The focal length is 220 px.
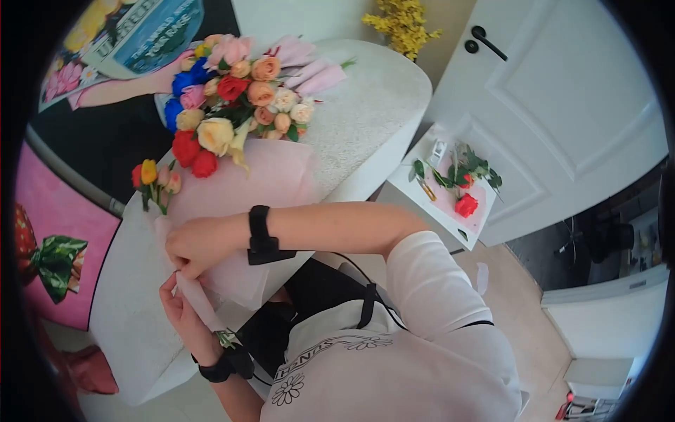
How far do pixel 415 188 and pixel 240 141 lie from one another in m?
0.583

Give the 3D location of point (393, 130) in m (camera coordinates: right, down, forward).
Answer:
(0.096, -0.168, 0.402)

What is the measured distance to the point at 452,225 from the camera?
0.690m

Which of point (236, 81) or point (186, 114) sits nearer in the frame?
point (236, 81)

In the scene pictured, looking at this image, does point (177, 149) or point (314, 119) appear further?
point (314, 119)

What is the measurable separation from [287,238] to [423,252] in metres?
0.155

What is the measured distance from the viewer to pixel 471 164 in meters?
0.748

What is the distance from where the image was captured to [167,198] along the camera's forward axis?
29.4cm

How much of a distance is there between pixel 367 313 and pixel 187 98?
22.10 inches

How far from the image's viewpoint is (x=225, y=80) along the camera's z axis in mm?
245

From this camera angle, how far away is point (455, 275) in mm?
200

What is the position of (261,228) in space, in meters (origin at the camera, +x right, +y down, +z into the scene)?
(-0.095, 0.015, 0.231)

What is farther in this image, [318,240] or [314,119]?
[314,119]

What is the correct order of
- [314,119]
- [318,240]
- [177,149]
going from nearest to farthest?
[318,240]
[177,149]
[314,119]

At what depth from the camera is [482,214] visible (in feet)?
2.310

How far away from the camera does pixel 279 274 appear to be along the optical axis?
567 mm

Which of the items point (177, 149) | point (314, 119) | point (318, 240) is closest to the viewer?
point (318, 240)

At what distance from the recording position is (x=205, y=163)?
0.319 m

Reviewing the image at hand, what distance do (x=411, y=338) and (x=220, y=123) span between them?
0.369m

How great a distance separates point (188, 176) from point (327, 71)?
1.264 feet

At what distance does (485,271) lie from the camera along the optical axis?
1.181 metres

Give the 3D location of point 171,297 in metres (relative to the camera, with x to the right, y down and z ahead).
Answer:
(-0.259, 0.123, 0.226)

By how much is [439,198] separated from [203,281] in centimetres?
72.5
